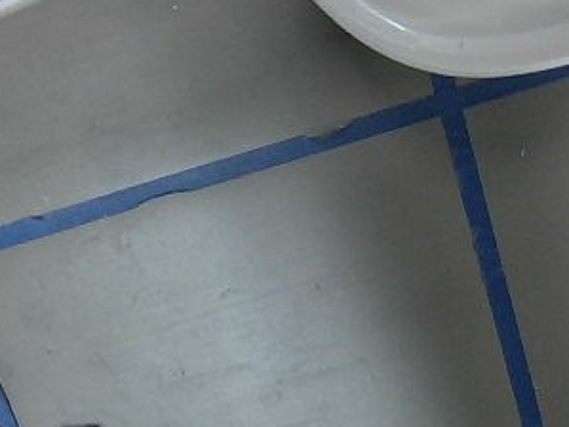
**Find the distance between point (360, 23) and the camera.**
14.2in

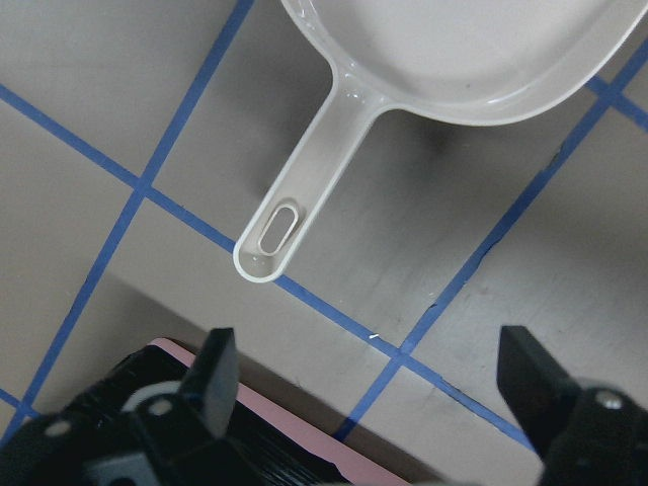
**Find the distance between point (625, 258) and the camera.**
14.2in

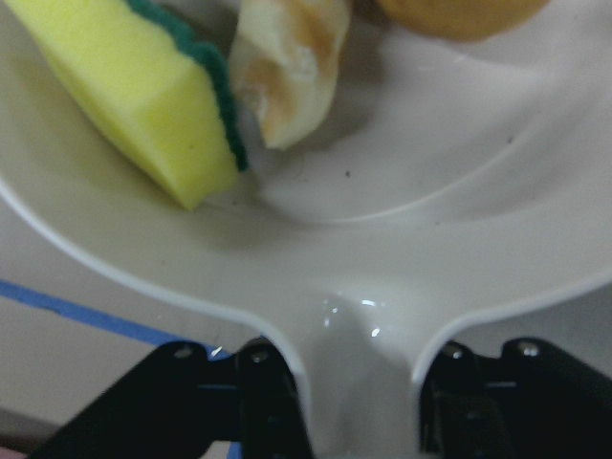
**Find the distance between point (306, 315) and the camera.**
5.1in

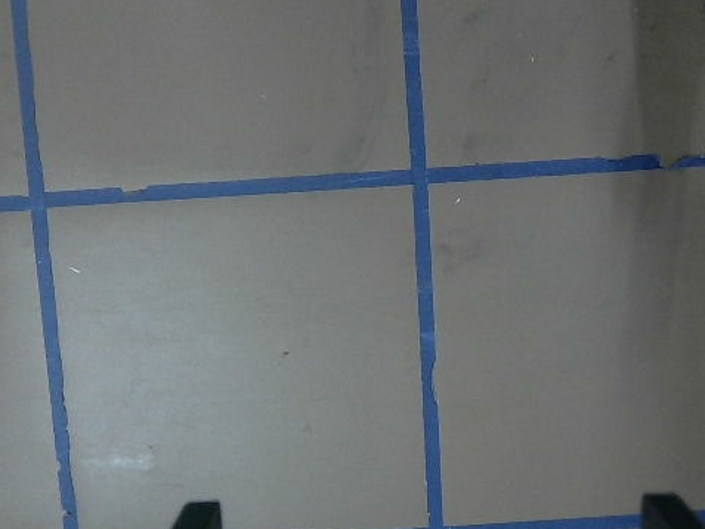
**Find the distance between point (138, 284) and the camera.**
17.6in

